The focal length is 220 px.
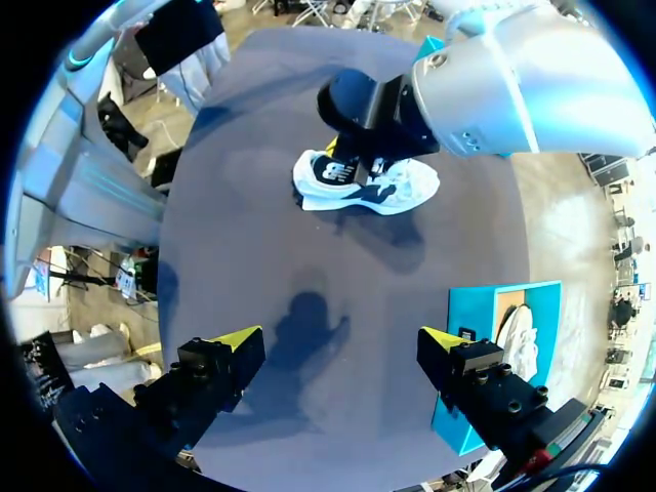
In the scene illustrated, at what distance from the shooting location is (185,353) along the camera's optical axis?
0.06 m

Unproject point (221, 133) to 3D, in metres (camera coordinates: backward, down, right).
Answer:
(-0.405, -0.285, -0.291)

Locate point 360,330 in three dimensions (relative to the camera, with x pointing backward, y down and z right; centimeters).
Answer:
(-39.1, 14.9, 3.4)

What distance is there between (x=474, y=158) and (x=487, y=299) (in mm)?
410

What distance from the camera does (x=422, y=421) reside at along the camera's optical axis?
1.235ft

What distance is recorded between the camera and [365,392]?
0.37m

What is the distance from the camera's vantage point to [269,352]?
363 millimetres

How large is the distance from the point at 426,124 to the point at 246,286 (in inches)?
14.90

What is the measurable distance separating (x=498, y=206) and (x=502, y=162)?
0.18m

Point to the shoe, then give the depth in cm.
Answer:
(405,187), 37.1 cm

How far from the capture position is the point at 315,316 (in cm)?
38.4

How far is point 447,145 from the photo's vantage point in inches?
5.31

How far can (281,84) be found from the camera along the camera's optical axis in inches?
17.42

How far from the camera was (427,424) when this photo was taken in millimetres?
376

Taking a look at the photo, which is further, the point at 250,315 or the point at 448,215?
the point at 448,215

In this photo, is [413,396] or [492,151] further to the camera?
[413,396]

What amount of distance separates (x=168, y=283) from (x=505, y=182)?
3.029 ft

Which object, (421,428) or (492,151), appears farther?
(421,428)
